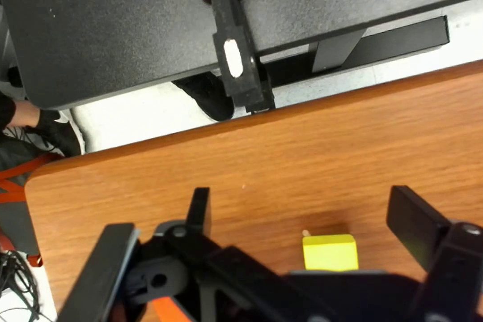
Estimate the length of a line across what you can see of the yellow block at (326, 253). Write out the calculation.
Actual size ≈ 2.9 cm
Edge pixels: (303, 254), (357, 252)
Size in pixels = √((357 − 303)² + (254 − 252)²) = 54 px
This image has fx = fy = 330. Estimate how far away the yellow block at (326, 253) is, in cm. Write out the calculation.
Depth = focal length × actual size / size in pixels = 330 × 2.9 / 54 = 17.7 cm
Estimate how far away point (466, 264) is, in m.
0.085
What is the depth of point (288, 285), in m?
0.079
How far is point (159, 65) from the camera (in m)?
0.217
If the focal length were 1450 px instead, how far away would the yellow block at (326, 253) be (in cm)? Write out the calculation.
Depth = focal length × actual size / size in pixels = 1450 × 2.9 / 54 = 77.9 cm
